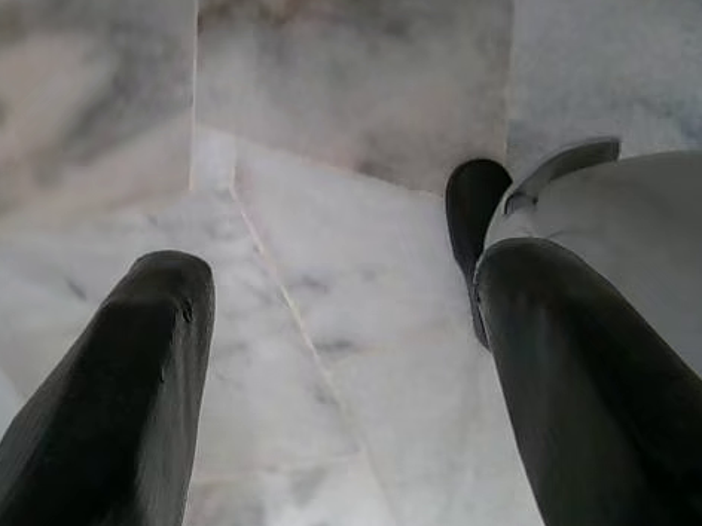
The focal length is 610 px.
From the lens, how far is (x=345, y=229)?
61.6 cm

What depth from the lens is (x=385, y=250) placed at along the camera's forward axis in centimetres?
61.8

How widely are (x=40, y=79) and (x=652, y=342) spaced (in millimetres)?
675

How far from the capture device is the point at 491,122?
1.947 ft

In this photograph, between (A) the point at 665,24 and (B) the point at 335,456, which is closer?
(A) the point at 665,24

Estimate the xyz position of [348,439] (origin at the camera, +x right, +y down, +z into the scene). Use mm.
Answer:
(-4, 189, 659)

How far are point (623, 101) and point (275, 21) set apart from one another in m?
0.344

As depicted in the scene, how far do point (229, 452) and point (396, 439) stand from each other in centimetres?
18.4

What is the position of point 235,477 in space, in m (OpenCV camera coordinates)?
(-0.130, 0.241, 0.677)

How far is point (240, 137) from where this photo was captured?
605 millimetres

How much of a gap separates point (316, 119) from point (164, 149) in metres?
0.161

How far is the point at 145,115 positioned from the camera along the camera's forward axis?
1.986 ft

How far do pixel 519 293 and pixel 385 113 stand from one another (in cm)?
52.8

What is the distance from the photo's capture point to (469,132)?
1.955ft

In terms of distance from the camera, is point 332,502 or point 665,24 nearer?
point 665,24

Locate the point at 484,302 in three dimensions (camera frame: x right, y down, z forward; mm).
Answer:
(23, 7, 106)

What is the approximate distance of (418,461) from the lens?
661 mm

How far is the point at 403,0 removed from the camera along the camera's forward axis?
57.8cm

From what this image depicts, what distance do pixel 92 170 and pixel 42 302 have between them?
0.162m

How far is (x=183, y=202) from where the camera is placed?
619mm
